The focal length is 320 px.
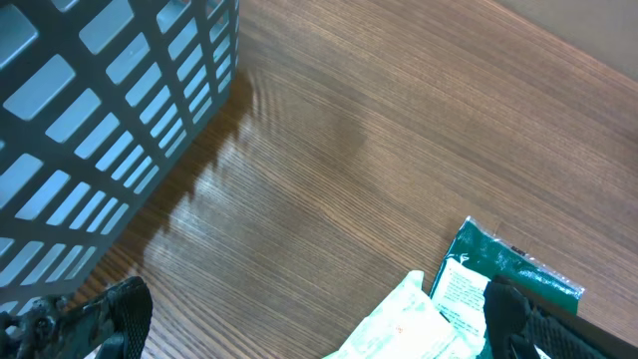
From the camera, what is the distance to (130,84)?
17.2cm

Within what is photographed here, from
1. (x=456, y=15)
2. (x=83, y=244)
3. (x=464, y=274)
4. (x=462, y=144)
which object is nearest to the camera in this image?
(x=83, y=244)

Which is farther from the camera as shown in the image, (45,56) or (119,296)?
(45,56)

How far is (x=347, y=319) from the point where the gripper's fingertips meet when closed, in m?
0.215

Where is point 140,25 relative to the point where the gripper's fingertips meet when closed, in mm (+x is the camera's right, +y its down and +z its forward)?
(-85, -108, 58)

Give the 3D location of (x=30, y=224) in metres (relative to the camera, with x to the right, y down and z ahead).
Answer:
(-0.147, 0.023, 0.163)

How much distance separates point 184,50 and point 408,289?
0.256 m

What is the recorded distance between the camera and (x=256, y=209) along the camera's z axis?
12.16 inches

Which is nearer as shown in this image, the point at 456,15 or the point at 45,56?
the point at 45,56

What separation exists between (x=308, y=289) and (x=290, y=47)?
26.6 cm

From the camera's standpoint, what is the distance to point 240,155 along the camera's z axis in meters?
0.324

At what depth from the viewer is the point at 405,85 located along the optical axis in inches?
14.79

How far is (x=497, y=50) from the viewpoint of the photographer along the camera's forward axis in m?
0.411

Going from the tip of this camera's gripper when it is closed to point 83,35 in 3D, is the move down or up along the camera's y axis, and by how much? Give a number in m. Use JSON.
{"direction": "up", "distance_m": 0.091}

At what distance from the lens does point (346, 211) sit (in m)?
0.319

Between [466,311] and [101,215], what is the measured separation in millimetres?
315

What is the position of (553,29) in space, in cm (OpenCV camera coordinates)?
(31.1, -20.1, 42.6)

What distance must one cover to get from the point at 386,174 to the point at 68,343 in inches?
11.85

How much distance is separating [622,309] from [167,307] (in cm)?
43.7

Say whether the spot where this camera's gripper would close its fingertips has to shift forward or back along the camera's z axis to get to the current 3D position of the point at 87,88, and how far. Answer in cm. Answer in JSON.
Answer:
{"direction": "forward", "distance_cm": 5.0}

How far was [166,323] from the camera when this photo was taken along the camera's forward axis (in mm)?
270

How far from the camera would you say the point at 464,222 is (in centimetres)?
33.1

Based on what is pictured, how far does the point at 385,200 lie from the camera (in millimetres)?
328

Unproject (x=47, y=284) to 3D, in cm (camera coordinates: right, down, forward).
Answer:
(-18.1, 6.9, 21.2)

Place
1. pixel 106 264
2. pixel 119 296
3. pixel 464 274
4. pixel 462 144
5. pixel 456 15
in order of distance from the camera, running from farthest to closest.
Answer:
pixel 456 15, pixel 462 144, pixel 464 274, pixel 106 264, pixel 119 296

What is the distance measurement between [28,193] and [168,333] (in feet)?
0.561

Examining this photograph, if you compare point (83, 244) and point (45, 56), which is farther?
point (83, 244)
